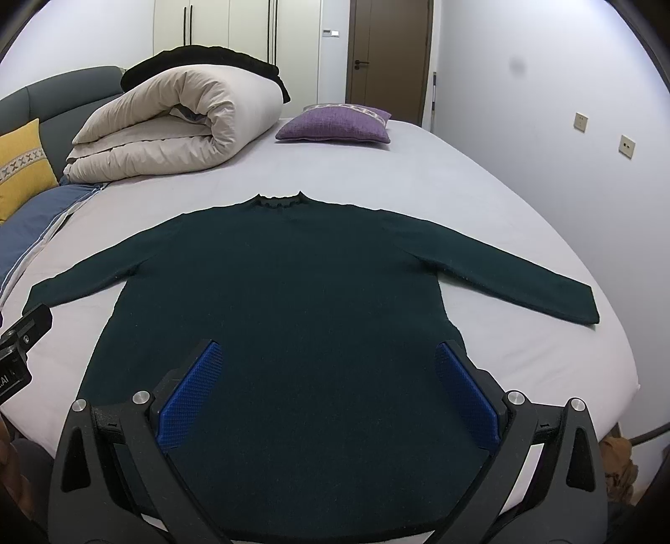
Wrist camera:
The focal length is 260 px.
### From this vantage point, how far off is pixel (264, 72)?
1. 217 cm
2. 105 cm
2.

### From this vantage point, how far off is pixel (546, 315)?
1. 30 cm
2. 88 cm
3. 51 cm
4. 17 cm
1.

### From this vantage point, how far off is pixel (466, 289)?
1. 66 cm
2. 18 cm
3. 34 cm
3.

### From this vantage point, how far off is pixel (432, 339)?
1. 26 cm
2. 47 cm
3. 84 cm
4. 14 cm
1.

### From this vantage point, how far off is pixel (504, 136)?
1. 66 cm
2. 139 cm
2.

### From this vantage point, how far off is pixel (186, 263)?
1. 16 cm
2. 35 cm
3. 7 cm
2.

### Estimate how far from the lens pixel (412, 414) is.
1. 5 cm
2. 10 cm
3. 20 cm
3.

